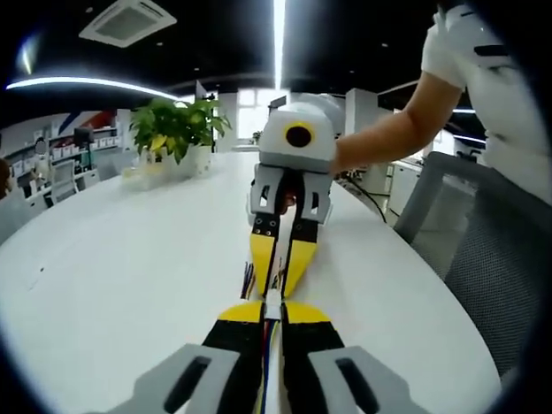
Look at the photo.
Of the plant @ <175, 126> and the point at <367, 350>, which one is farther from the camera?
=> plant @ <175, 126>
Find which of the point at <314, 73> and the point at <203, 161> lies farther from the camera.
=> point at <314, 73>
What is the range offset of the point at <236, 178> behind the point at <325, 176> in inches?
=> 16.5
What is the distance between the camera and the point at <313, 120> in inches?
=> 6.2
How far does the camera sit from the point at <429, 269> in inches?
=> 7.0
Tell me the distance between the point at <203, 161> and the plant @ <175, 126>. In inches, please.
=> 6.4
Based on this photo, what's the distance between the point at <236, 178> and the point at <314, 73> in inches?
=> 188.0
